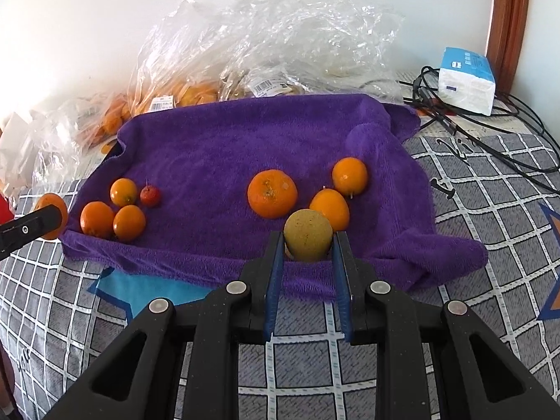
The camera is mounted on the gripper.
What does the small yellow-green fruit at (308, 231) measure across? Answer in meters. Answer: roughly 0.022m
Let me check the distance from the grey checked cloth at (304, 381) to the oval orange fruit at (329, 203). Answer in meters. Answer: It comes to 0.130m.
